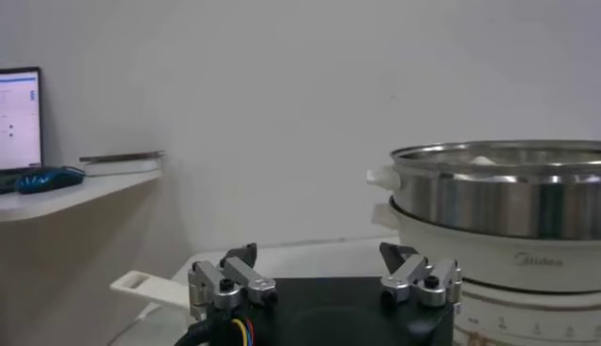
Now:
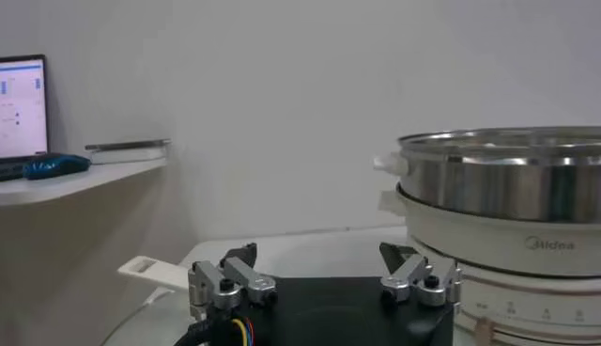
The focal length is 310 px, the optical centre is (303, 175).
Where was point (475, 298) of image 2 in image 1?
[467, 313]
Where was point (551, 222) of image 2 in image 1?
[540, 239]
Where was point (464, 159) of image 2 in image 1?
[455, 176]
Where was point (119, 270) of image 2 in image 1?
[112, 286]
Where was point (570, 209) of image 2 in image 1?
[558, 226]
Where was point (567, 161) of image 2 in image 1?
[555, 179]
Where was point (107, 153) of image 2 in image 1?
[101, 165]
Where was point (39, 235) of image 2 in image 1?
[31, 247]
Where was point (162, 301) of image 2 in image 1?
[156, 315]
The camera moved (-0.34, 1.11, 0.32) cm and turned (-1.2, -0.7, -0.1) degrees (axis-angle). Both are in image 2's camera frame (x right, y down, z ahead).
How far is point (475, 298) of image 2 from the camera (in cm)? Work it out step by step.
In image 1: (467, 313)
Lens distortion: small
Without the rotation = (467, 313) rotated by (1.2, 0.7, 0.1) degrees = (470, 306)
Disparity in y = 306 - 298 = 8 px, too small to triangulate
Depth ≈ 33.9 cm
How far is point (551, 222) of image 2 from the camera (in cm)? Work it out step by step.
In image 1: (540, 239)
Lens distortion: small
Without the rotation = (540, 239) rotated by (1.2, 0.7, 0.1) degrees = (545, 233)
Disparity in y = 233 - 222 = 11 px
Pixels from centre = 233 - 175 = 58 px
Depth = (focal length × move down - pixels from centre × move ahead) / disparity = (310 × 1.11 - 58 × 0.32) / 11 = (344.1 - 18.56) / 11 = 325.54 / 11 = 29.6 cm
